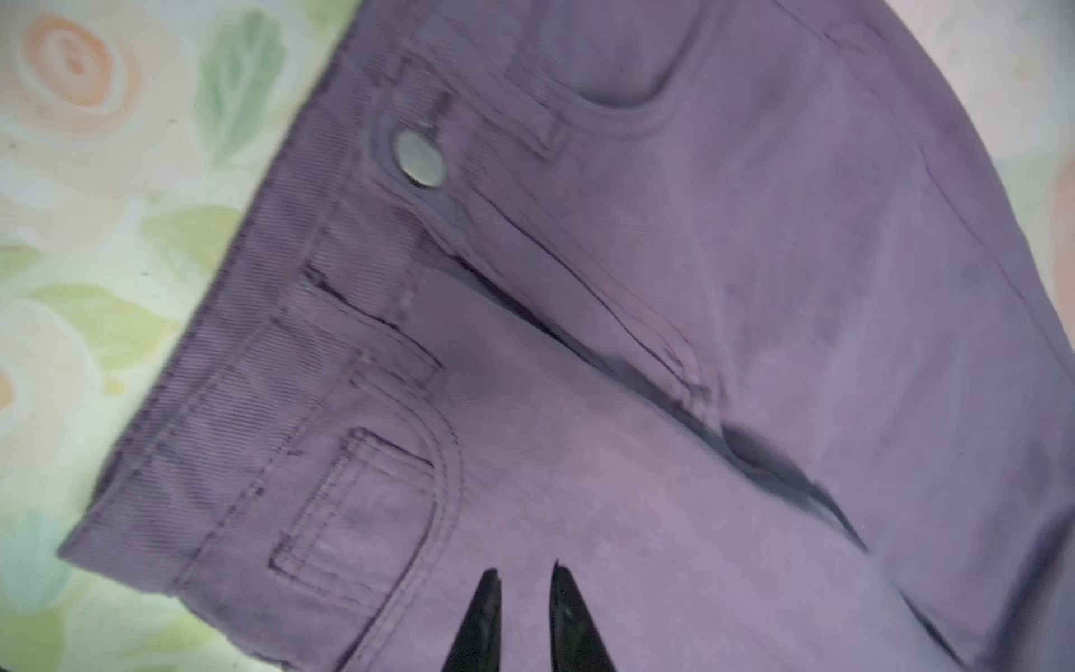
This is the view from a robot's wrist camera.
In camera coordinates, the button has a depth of 14cm.
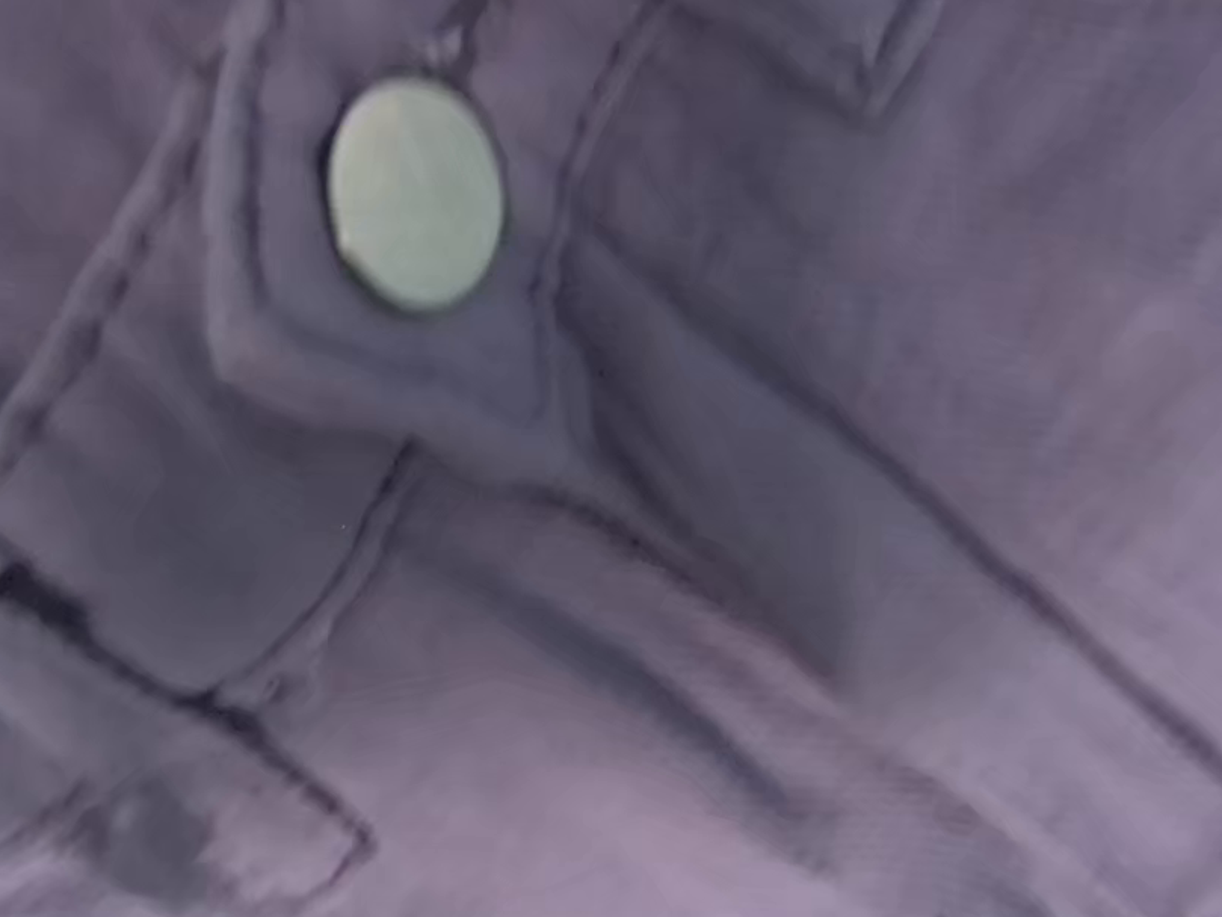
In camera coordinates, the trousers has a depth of 13cm.
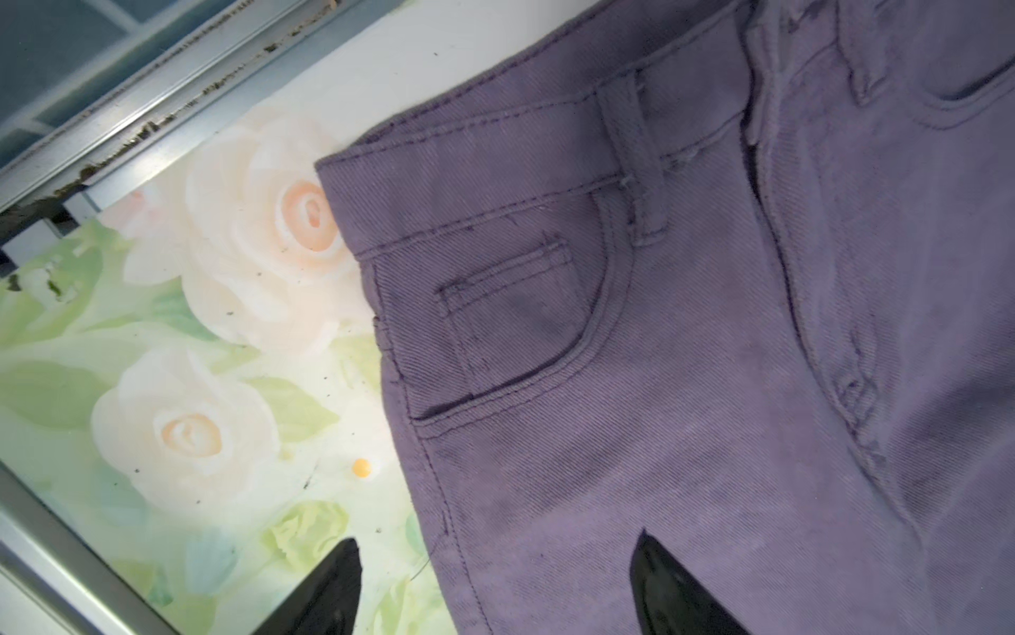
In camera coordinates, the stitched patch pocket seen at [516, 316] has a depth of 15cm.
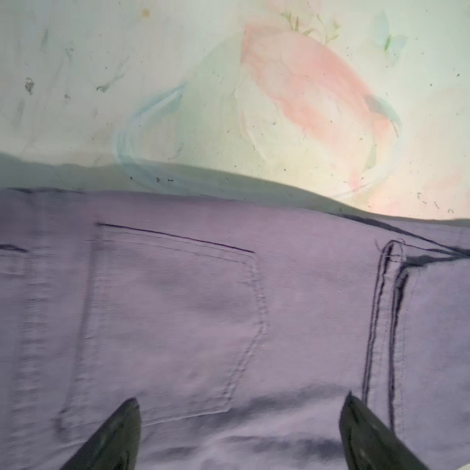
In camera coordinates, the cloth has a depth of 15cm.
